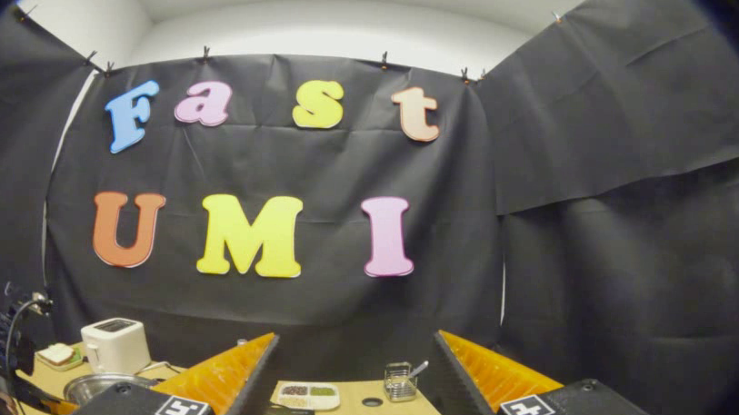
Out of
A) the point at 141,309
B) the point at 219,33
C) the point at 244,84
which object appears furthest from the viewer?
the point at 219,33

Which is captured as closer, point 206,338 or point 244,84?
point 206,338

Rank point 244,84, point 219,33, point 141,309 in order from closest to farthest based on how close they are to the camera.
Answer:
point 141,309 → point 244,84 → point 219,33

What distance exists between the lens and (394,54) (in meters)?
1.298

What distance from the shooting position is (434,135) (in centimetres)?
112.9

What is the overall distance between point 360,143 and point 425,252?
517mm

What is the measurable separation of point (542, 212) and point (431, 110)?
66.2cm

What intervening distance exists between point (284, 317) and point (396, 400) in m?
0.476

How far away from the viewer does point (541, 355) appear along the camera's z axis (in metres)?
0.695

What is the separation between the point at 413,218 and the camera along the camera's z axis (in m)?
1.018

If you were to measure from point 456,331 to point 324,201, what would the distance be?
2.335 ft

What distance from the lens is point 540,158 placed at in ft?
2.798

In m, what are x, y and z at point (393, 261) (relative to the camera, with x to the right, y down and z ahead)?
(0.081, 0.205, 0.973)

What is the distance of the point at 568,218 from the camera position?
0.719 metres

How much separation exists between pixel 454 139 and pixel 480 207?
1.072 ft

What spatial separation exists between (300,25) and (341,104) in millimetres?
1452

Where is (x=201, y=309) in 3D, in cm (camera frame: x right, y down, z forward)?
(-57.1, 38.8, 82.0)

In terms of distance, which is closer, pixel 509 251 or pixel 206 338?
pixel 206 338

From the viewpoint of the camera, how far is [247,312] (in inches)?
33.64

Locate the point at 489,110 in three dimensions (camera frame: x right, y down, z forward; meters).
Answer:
(0.530, -0.489, 1.147)

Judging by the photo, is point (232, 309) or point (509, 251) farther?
point (509, 251)

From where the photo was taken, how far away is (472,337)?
92.3cm

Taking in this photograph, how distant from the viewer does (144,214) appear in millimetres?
843
